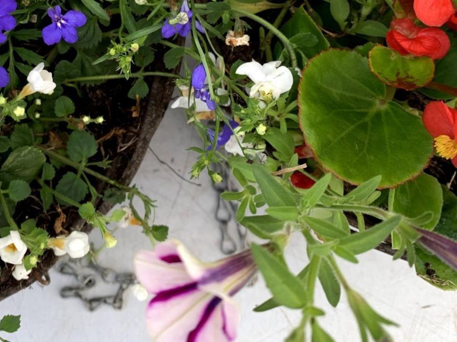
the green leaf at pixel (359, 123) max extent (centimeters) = 8.3
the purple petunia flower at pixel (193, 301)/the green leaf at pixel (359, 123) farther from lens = green leaf
